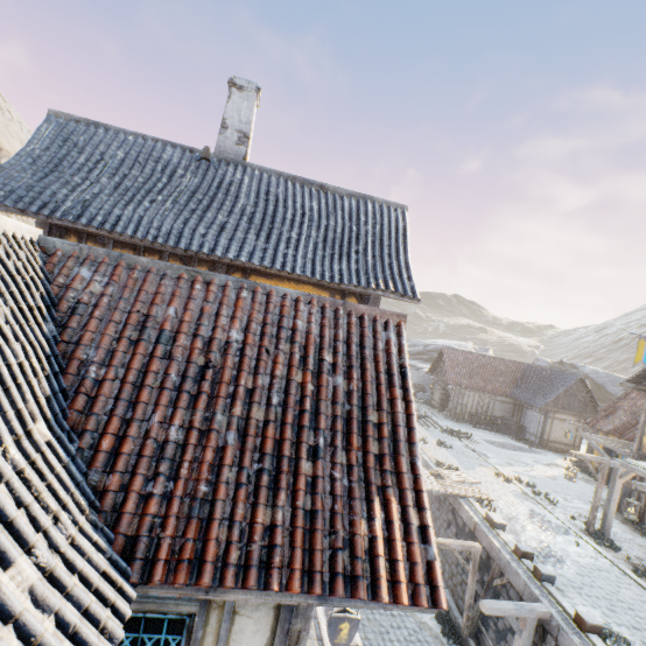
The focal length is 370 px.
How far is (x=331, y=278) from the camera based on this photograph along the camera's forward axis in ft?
29.7

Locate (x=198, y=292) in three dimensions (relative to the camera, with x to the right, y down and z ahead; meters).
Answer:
(-1.81, -0.44, 5.34)

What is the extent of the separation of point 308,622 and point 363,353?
3.32 meters

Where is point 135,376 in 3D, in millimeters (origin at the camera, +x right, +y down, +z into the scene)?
(-2250, 640, 4372)

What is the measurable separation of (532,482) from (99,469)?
21871 mm

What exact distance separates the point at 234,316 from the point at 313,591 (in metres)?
3.38

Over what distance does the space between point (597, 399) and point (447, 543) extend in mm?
40491

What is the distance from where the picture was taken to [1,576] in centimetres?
225

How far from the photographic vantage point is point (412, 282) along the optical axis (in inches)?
384

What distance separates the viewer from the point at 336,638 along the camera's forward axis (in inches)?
177

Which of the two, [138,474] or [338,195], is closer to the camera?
[138,474]

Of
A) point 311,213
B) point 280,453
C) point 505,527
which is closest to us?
point 280,453

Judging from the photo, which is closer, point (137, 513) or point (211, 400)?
point (137, 513)

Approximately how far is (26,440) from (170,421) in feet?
4.52

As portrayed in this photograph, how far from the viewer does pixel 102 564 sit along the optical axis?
298cm

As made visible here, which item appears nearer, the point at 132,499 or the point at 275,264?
the point at 132,499

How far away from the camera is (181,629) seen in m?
3.71

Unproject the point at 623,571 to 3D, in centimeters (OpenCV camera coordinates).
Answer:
(971, 809, 1229)

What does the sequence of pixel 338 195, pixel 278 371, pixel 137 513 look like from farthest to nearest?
pixel 338 195 > pixel 278 371 > pixel 137 513

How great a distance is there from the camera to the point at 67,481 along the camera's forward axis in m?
3.25

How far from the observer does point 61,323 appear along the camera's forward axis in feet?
14.8

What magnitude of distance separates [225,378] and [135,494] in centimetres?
158

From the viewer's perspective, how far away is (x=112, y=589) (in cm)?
294
